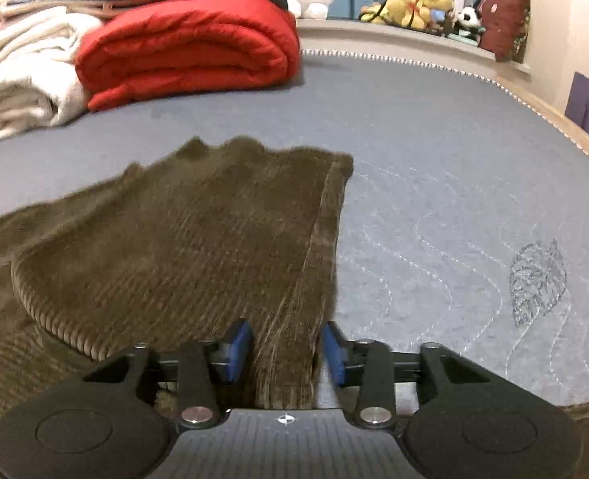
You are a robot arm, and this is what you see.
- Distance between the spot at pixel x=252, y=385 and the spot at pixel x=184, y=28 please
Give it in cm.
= 70.0
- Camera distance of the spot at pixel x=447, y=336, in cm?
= 21.8
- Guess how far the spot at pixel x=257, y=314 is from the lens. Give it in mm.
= 168
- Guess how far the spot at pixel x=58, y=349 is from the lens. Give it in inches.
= 5.6
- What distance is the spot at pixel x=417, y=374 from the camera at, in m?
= 0.083
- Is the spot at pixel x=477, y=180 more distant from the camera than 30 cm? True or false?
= true
